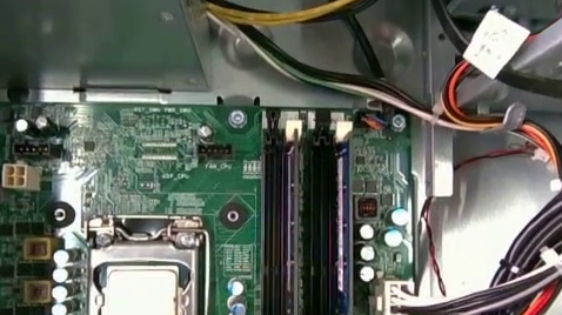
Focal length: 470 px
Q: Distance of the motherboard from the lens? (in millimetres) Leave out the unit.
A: 197
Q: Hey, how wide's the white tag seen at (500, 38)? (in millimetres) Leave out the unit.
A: 13
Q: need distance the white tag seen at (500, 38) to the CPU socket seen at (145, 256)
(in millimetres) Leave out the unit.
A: 154
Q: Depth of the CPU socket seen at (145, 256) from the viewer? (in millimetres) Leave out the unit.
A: 198
